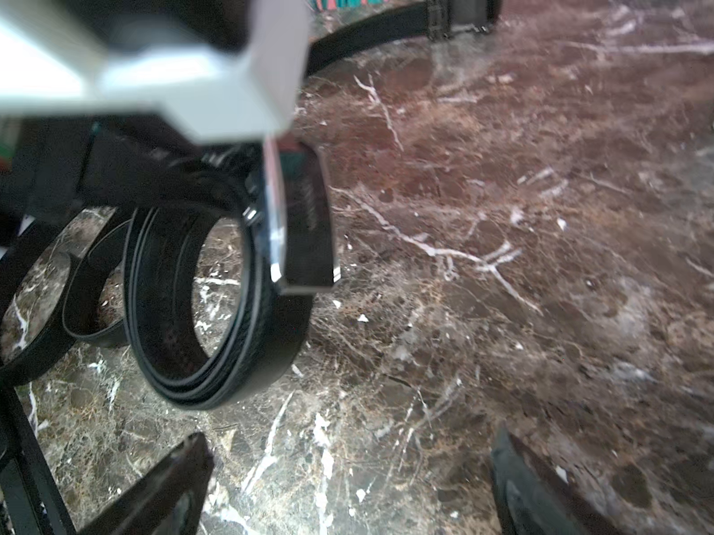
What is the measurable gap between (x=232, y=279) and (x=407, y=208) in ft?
0.60

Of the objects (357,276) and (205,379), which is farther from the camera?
(357,276)

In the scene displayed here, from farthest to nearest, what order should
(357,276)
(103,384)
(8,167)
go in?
(103,384) → (357,276) → (8,167)

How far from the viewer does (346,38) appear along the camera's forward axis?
41.7 cm

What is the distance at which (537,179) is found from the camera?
0.818 feet

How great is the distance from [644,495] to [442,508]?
0.324 feet

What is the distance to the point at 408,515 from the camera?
17.5cm

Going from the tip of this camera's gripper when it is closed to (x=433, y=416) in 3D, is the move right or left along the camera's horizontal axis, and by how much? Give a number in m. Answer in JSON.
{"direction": "right", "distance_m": 0.051}

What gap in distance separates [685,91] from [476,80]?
0.527 feet

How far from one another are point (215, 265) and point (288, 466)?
0.658ft

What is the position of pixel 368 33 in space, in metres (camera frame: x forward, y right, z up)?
(0.411, 0.015, 0.294)

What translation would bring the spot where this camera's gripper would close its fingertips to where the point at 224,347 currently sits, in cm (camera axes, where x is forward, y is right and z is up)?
(1.0, -4.4, 2.6)

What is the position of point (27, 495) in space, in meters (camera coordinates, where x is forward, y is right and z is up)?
(0.256, -0.298, -0.193)

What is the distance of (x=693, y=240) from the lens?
0.643ft

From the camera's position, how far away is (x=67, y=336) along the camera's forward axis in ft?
1.07

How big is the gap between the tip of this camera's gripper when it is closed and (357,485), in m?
0.12

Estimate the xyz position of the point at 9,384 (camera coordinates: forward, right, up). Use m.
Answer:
(0.323, -0.394, -0.124)

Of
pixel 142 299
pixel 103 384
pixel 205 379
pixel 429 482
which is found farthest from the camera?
pixel 103 384

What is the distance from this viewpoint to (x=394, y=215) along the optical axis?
0.903ft

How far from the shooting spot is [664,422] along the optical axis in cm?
16.1

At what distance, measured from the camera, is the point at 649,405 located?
0.545 ft

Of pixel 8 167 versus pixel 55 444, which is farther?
pixel 55 444

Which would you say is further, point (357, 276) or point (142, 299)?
point (357, 276)

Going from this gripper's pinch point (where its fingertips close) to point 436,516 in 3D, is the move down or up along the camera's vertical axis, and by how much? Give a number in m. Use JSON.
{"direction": "down", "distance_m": 0.080}

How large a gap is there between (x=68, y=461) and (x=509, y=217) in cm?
43.7

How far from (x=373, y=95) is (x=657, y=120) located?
26.1cm

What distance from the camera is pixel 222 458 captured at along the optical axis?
0.22 m
